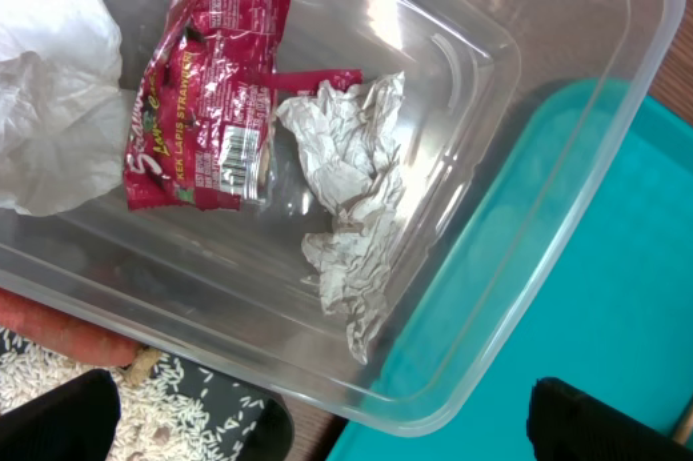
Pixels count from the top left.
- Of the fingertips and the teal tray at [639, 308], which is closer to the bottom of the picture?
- the fingertips
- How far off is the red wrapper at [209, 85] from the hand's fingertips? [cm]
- 15.5 cm
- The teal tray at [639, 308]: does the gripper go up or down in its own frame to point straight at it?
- down
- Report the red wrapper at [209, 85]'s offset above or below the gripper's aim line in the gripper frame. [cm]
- 4.9 cm up
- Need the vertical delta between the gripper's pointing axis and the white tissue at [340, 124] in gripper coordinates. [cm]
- 3.1 cm up
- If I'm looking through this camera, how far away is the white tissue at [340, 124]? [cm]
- 20.9 cm
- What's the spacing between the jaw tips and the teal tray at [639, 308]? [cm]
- 27.9 cm
